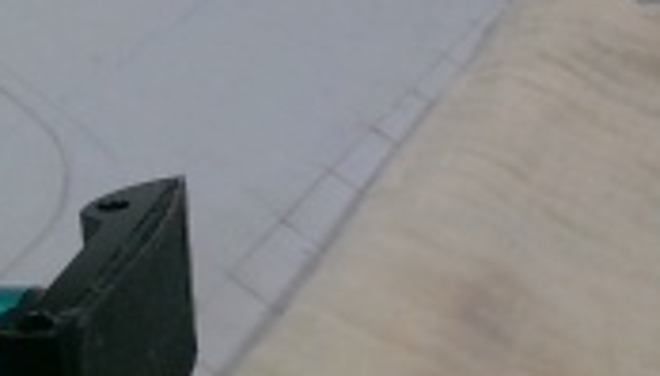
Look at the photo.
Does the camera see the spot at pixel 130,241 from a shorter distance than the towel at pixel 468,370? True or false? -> true
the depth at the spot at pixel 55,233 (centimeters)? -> 17.5 cm
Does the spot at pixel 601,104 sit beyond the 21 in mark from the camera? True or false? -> false
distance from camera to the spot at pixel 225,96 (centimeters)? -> 20.9 cm
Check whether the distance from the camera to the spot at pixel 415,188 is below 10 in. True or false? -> true
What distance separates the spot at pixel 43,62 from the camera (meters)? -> 0.203 m
